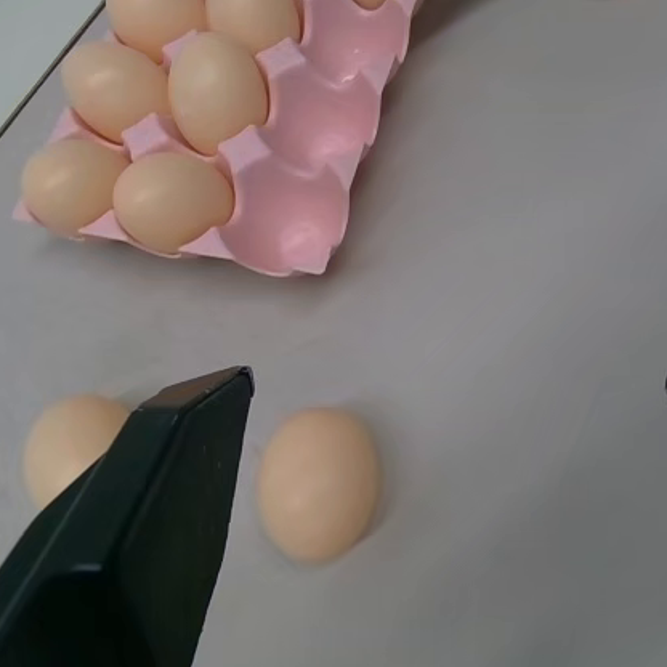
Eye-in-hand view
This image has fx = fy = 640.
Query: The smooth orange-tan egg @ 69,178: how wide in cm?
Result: 3.5 cm
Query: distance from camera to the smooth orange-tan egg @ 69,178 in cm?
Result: 23.9 cm
